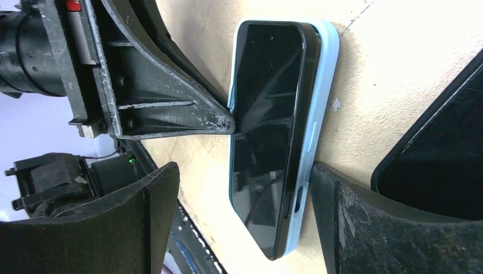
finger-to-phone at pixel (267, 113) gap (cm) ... 3.4
